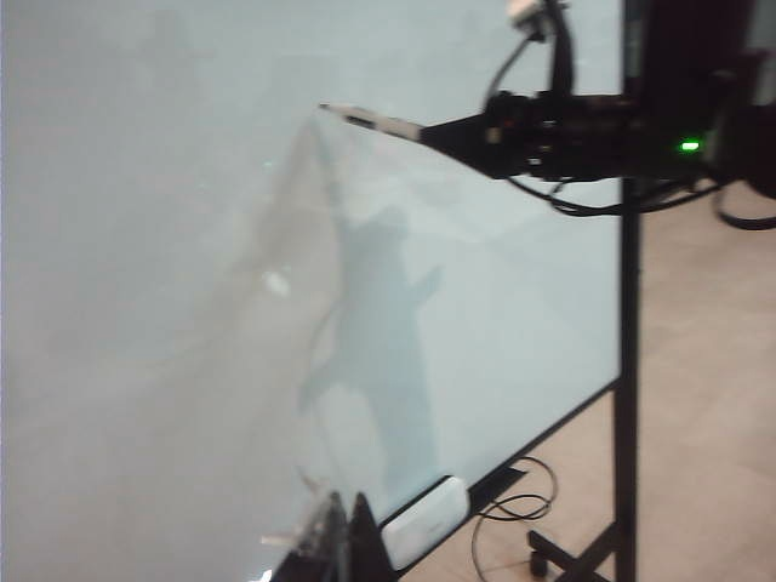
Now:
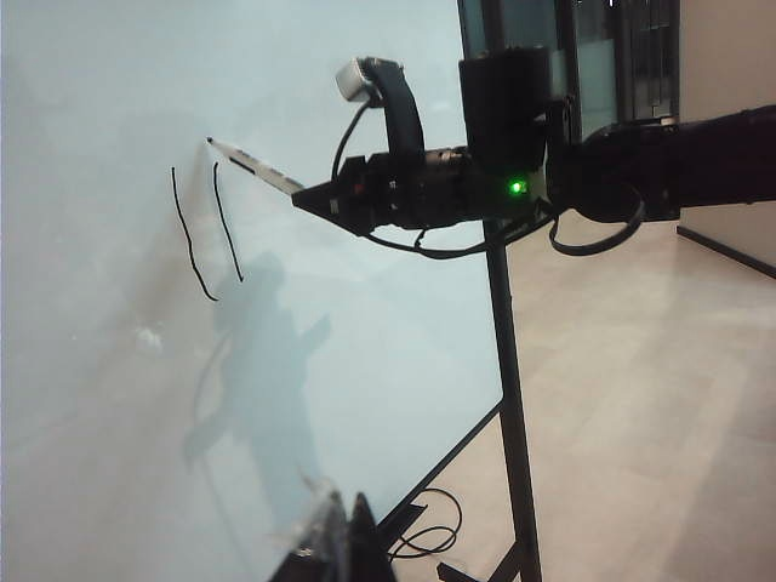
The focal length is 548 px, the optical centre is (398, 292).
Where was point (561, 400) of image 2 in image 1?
[679, 385]
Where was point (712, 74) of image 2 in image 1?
out of view
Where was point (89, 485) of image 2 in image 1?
[216, 411]
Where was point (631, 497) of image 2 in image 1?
[747, 496]
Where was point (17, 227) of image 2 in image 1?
[166, 169]
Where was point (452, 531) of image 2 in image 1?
[546, 502]
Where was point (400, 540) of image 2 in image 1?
[492, 502]
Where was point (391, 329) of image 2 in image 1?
[503, 293]
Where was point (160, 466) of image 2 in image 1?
[278, 402]
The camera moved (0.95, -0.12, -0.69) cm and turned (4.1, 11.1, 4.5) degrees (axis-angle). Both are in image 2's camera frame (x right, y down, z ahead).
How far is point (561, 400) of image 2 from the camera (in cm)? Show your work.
Same point in image 1: (679, 385)
Lens distortion: small
Without the rotation = (679, 385) rotated by (-4.1, -11.1, -4.5) degrees = (566, 400)
Disparity in x = 566 - 561 = 5 px, too small to triangulate
Depth ≈ 212.6 cm
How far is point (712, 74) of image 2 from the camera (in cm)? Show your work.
Same point in image 1: out of view, so can't triangulate
Depth ≈ 279.5 cm
